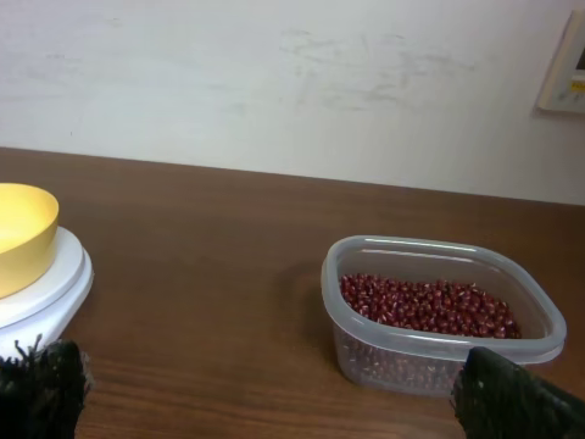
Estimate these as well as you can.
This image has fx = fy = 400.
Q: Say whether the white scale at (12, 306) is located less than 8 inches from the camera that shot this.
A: Nope
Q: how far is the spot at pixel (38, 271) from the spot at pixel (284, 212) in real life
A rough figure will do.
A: ~12 inches
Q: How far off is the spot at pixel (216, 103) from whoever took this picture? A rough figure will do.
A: ~23 inches
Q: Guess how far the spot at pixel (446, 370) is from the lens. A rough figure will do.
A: ~10 inches
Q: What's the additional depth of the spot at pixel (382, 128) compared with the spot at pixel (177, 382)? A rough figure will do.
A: ~12 inches
